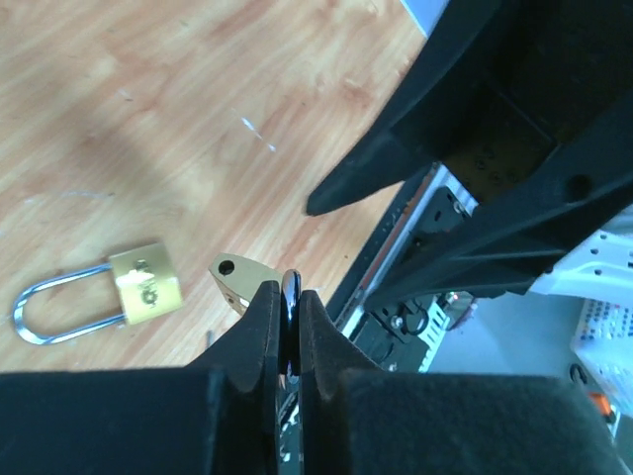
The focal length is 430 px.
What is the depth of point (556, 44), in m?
0.142
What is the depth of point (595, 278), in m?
0.352
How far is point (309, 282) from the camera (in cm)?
42.8
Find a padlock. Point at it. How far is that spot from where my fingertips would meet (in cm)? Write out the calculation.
Where the fingertips would meet: at (289, 295), depth ~ 14.9 cm
Padlock: at (139, 266), depth ~ 33.0 cm
Ahead = object depth - fingertip depth = 33.0 - 14.9 = 18.1 cm
Right of the fingertips ~ -11.6 cm
Down from the fingertips ~ 0.1 cm
Distance = sqrt(ahead**2 + right**2 + down**2) = sqrt(18.1**2 + (-11.6)**2 + 0.1**2) = 21.5 cm
